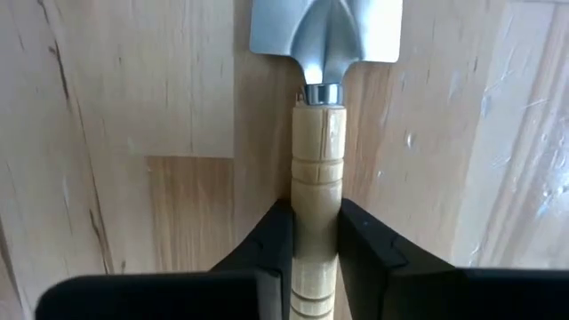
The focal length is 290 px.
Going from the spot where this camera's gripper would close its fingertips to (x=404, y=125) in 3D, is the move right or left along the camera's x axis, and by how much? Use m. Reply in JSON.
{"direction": "right", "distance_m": 0.028}

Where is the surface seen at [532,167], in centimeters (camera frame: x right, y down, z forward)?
(8.8, 0.3, 10.4)

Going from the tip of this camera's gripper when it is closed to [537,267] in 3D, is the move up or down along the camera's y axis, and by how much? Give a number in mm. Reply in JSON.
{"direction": "down", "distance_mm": 25}

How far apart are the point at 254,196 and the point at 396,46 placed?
0.216ft

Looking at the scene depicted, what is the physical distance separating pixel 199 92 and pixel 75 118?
4.1 centimetres

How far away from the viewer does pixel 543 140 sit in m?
0.10

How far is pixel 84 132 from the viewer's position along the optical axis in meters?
0.09

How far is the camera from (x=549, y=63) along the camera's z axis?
9.4cm

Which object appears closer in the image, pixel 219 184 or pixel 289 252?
pixel 289 252

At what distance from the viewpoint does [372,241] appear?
0.07 metres

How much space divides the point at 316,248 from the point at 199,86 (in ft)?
0.20

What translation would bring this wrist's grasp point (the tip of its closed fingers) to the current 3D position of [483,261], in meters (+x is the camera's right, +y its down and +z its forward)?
(0.066, 0.022, 0.004)

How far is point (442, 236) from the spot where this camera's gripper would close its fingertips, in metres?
0.05

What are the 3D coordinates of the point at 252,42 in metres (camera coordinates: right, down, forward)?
(-0.011, -0.034, 0.084)

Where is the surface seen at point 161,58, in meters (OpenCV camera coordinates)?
(-0.040, -0.031, 0.088)

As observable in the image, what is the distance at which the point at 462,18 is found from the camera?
89 millimetres

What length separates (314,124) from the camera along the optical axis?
8.3 centimetres

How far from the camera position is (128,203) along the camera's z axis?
9.9cm

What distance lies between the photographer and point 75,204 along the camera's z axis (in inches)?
3.88

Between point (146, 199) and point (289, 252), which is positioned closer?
point (289, 252)

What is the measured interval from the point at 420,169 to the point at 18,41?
134 mm

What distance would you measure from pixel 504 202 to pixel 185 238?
4.69 inches

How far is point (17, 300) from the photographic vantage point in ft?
0.35

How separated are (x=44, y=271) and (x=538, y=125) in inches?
7.30
